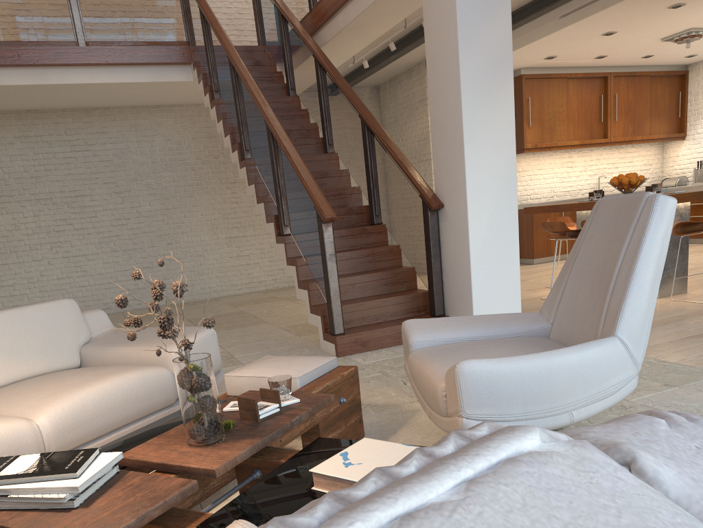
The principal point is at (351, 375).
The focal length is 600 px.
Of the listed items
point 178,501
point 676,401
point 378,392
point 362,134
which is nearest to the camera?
point 178,501

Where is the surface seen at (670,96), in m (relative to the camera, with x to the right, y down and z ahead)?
(5.24, -4.58, 9.84)

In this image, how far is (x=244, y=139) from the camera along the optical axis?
5.95 m

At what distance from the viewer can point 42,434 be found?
2409 millimetres

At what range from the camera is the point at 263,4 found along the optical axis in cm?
737

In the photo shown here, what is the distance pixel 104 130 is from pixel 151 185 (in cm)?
94

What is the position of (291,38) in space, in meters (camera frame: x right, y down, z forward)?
(-0.68, -3.79, 6.73)

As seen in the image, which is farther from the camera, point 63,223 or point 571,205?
point 63,223

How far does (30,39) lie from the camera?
6.77 metres

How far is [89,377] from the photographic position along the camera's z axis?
9.08 ft

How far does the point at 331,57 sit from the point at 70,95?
3.34 m

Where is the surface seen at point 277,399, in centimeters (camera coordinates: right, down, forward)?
(-26, 8, 211)

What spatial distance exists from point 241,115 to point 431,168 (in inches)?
149

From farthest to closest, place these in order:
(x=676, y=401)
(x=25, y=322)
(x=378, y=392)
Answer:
(x=378, y=392)
(x=25, y=322)
(x=676, y=401)

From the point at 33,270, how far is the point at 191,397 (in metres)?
7.95

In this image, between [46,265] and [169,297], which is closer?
[46,265]

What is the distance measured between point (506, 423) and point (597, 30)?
700 cm

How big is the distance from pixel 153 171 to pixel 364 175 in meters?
4.52

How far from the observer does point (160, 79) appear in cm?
738

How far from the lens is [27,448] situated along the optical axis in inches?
92.2

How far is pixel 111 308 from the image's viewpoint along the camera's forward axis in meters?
8.99

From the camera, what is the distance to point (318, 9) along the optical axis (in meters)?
6.43
